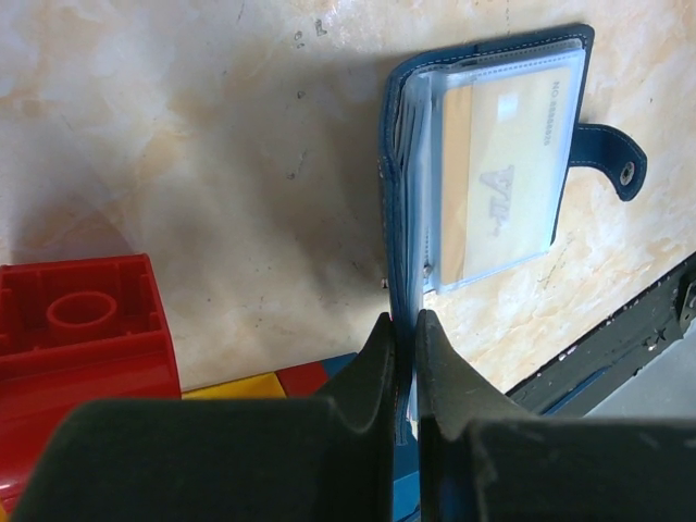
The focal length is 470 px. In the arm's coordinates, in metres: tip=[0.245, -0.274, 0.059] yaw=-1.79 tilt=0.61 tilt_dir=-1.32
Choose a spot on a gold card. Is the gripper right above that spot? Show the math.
Gold card: pixel (502, 124)
Where the gripper would land: (346, 253)
Offset right in the picture ≈ 0.058 m
Offset up in the picture ≈ 0.045 m
Picture right, in the arm's axes = (cos(yaw), sin(yaw)) = (cos(-1.79), sin(-1.79)) = (-0.217, -0.976)
Picture up, in the arm's axes = (-sin(yaw), cos(yaw)) = (0.976, -0.217)
Move = offset right * picture right + offset up * picture up = 0.058 * (-0.217, -0.976) + 0.045 * (0.976, -0.217) = (0.031, -0.066) m
Target = tip + move = (0.245, -0.274) + (0.031, -0.066) = (0.276, -0.340) m
Length of the move = sqrt(0.031^2 + (-0.066)^2) = 0.073 m
Lined up (within 0.02 m)? 0.073 >= 0.02, so no
